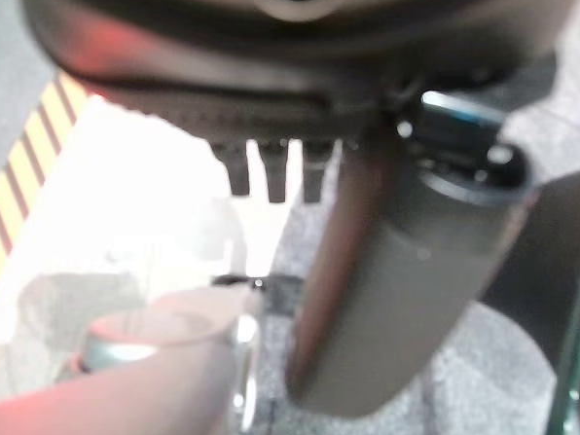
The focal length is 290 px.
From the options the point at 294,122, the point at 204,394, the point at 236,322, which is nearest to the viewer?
the point at 294,122

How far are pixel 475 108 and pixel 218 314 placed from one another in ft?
0.669

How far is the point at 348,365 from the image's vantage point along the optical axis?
0.225ft

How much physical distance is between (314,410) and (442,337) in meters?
0.044

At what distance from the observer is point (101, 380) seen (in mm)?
111

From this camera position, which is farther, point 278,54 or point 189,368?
point 189,368

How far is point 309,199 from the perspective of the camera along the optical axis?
177mm

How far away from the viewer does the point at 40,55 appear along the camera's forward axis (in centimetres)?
50.4

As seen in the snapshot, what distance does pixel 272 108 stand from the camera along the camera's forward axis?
0.059 meters

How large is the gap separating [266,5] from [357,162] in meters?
0.033

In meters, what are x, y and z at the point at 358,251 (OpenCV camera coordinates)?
(0.013, 0.006, 0.054)

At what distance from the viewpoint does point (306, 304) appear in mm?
77

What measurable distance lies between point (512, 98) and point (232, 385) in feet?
0.527

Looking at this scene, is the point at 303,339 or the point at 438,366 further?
the point at 438,366

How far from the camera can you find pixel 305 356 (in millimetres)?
75

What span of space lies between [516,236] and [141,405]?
1.120ft

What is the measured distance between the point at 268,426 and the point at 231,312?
0.319 m

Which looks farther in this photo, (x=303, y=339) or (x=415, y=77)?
(x=303, y=339)

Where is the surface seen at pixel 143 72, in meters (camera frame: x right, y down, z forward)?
(-0.027, -0.027, 0.055)

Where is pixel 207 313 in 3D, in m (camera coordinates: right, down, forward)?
(-0.060, 0.070, 0.213)

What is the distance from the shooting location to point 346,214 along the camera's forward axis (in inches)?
2.38

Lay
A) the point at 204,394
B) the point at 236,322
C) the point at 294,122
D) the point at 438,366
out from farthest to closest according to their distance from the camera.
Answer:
the point at 438,366, the point at 236,322, the point at 204,394, the point at 294,122

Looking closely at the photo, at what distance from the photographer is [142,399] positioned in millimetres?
105
